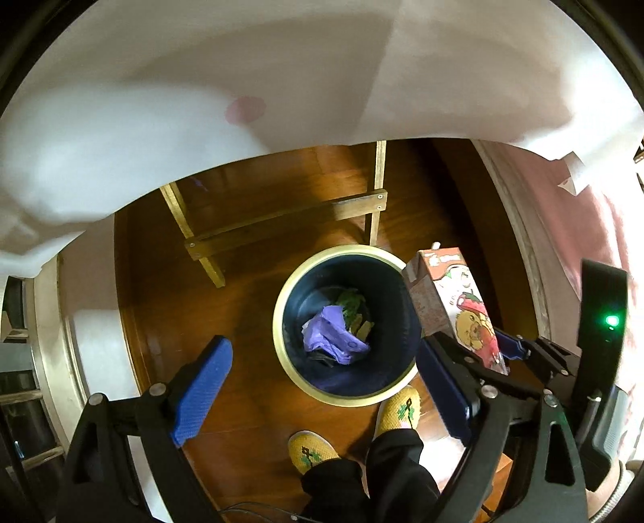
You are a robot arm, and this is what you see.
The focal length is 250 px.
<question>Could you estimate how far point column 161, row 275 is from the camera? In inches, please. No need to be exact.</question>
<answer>About 22in.</answer>
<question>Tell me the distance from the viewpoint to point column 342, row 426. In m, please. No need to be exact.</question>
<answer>Somewhere near 0.55m.</answer>
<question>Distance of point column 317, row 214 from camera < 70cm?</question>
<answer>yes</answer>
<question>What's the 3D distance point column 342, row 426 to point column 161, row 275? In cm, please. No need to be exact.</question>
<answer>Around 62cm.</answer>
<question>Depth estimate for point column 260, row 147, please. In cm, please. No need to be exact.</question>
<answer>Approximately 8cm.</answer>
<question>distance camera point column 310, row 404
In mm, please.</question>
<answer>Point column 310, row 404 sits about 551mm away.</answer>
